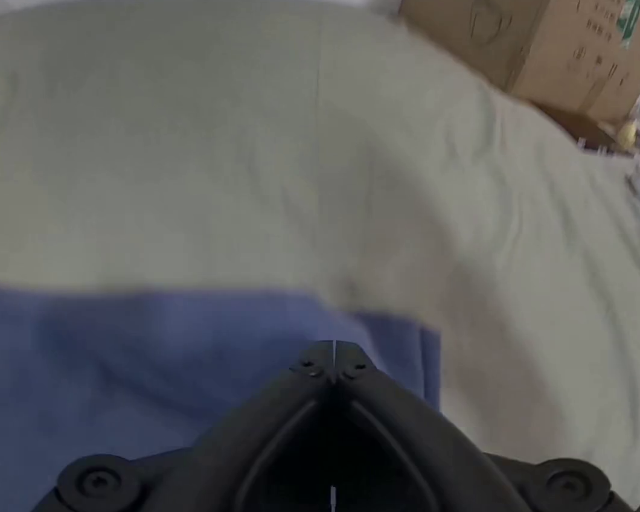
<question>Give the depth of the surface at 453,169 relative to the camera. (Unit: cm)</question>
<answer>Maybe 33.3 centimetres.</answer>
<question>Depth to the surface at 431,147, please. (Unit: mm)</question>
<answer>It's 351 millimetres away.</answer>
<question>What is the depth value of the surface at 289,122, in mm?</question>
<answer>The depth is 330 millimetres.</answer>
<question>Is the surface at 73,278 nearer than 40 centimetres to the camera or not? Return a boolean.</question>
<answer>true</answer>
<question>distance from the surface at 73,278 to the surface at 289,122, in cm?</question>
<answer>24.6 centimetres</answer>
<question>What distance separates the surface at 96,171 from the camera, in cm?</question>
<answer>Around 24.2 centimetres.</answer>
